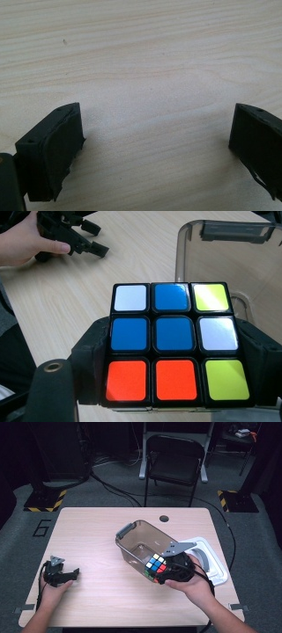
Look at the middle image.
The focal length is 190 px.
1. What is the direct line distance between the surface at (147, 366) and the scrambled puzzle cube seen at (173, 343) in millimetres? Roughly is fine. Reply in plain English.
The distance of the surface at (147, 366) from the scrambled puzzle cube seen at (173, 343) is about 15 millimeters.
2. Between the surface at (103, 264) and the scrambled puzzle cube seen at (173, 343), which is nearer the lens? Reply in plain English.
Between the scrambled puzzle cube seen at (173, 343) and the surface at (103, 264), the one more in the foreground is the scrambled puzzle cube seen at (173, 343).
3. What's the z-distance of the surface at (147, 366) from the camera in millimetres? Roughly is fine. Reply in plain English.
From where the picture was taken, the surface at (147, 366) is about 78 millimeters away.
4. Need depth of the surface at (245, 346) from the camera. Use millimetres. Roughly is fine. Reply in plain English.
From where the picture was taken, the surface at (245, 346) is about 76 millimeters away.
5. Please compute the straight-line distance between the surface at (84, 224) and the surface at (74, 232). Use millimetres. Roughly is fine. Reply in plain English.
The distance from the surface at (84, 224) to the surface at (74, 232) is 95 millimeters.
